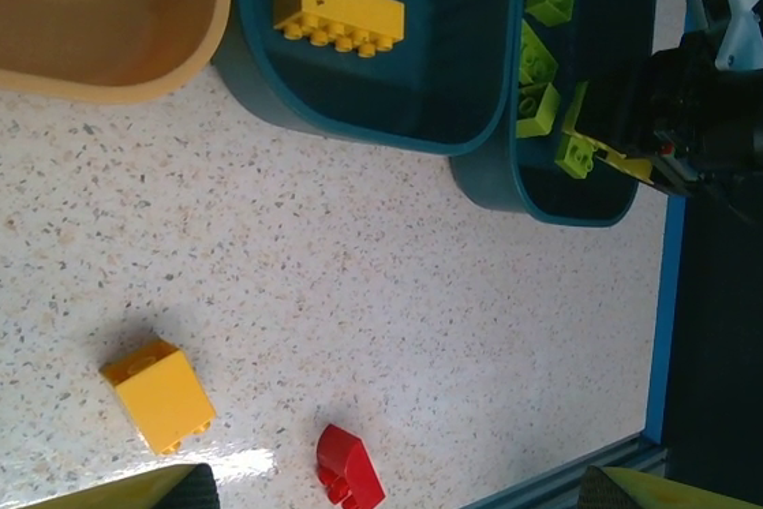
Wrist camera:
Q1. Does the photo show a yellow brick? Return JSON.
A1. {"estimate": true}

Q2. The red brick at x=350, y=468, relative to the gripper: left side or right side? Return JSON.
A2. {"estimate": "left"}

